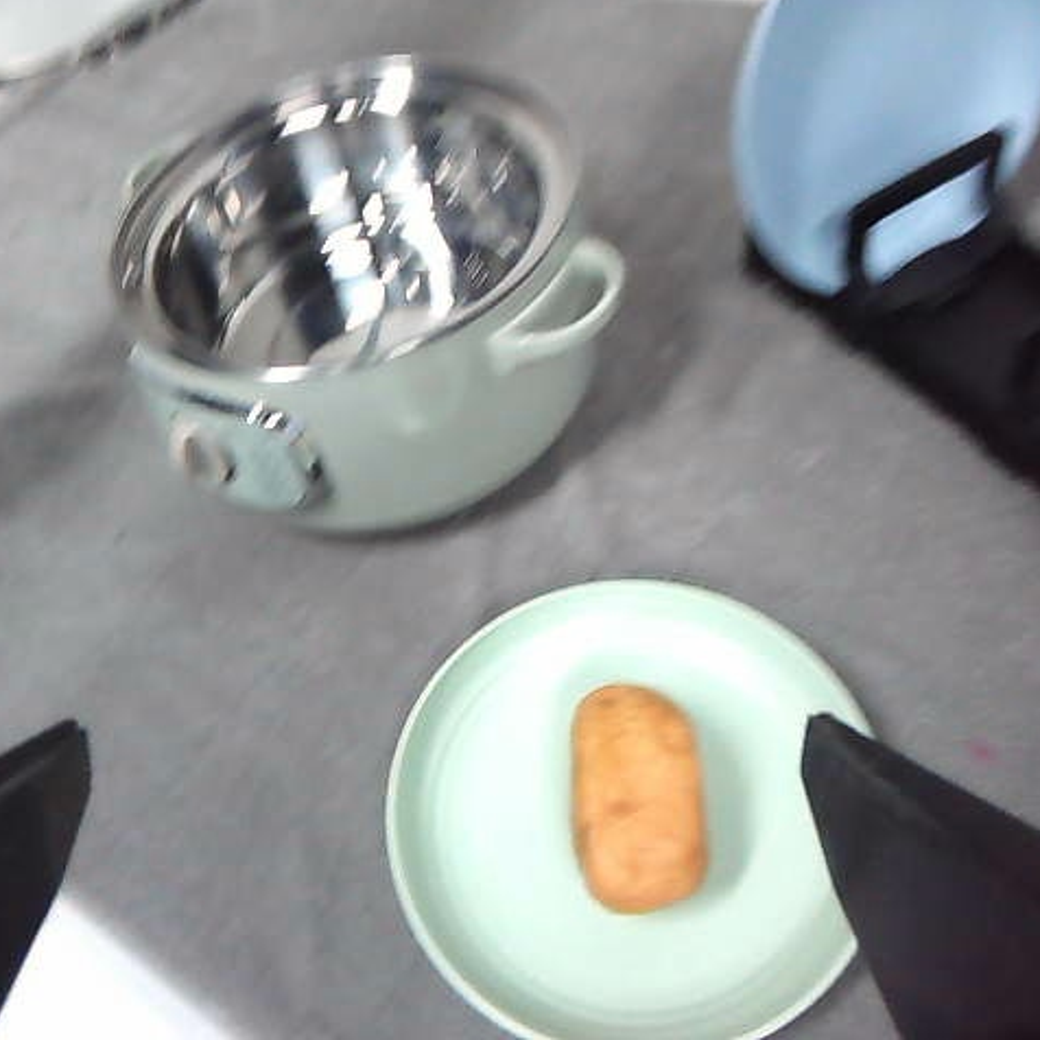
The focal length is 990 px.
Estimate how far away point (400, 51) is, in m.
0.843
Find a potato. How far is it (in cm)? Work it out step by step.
Position in the image: (641, 798)
Edge pixels: (640, 687), (640, 912)
Apparent size = 912 - 687 = 225 px
True size: about 8.7 cm
Depth = focal length * true size / apparent size = 990 * 8.7 / 225 = 38.3 cm
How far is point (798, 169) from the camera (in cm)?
53.2
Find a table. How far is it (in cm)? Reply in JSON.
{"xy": [822, 494], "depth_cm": 50.3}
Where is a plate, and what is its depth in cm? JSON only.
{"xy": [473, 868], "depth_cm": 41.9}
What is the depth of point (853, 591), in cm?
46.9
